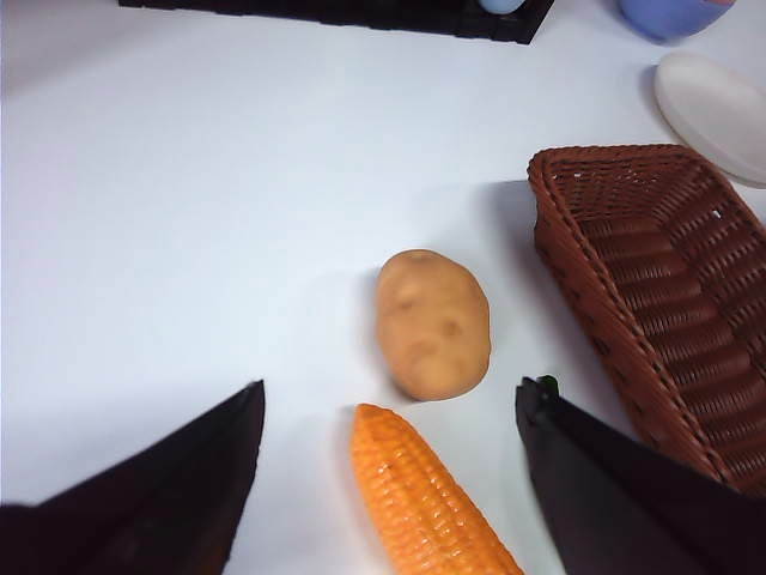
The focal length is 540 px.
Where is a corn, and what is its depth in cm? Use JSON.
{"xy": [425, 504], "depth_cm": 23.6}
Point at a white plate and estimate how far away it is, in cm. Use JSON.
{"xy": [718, 114], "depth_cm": 64.4}
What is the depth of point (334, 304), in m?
0.34
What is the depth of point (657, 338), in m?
0.38
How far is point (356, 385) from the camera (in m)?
0.32
